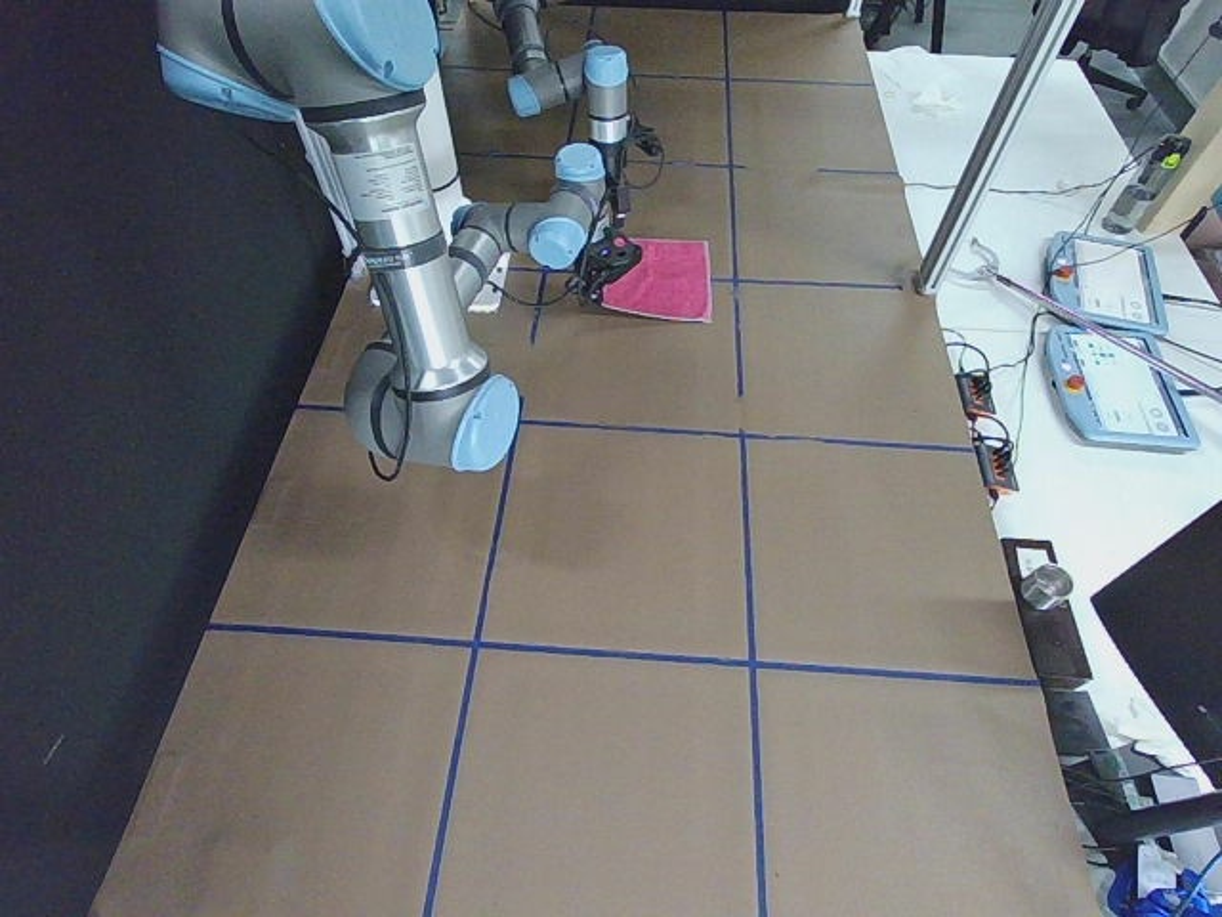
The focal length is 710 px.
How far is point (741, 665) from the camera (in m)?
1.001
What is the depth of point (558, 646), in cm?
101.9
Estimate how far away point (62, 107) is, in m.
0.775
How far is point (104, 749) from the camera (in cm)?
98.4
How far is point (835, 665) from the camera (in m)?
1.003
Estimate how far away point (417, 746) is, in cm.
94.0
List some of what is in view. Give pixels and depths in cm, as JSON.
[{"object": "black office chair", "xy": [1123, 37], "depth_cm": 299.1}, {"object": "aluminium frame post", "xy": [1053, 31], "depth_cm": 101.5}, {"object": "black computer monitor", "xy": [1167, 608], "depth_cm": 87.9}, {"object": "long grabber stick tool", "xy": [993, 268], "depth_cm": 162.1}, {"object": "silver metal cup", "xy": [1049, 585], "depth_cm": 108.7}]
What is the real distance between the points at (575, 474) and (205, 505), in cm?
61.6
